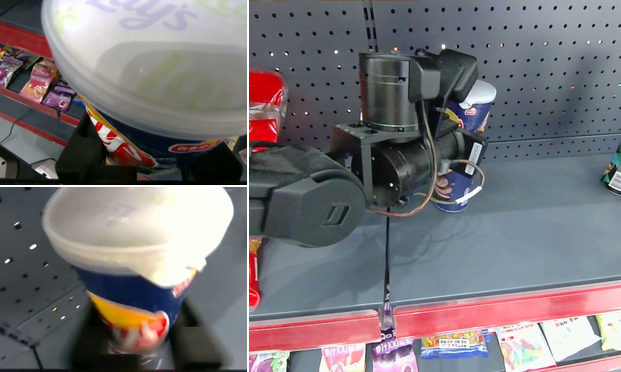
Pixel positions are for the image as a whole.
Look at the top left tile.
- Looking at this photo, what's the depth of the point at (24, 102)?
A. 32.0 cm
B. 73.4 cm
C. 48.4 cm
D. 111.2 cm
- B
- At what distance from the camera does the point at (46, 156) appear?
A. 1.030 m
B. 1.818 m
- A
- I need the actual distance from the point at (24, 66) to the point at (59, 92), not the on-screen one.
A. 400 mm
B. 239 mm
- B
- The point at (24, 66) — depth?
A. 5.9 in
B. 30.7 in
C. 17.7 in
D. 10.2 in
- B
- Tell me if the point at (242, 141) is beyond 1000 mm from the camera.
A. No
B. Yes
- A
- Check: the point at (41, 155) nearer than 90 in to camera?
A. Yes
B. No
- A
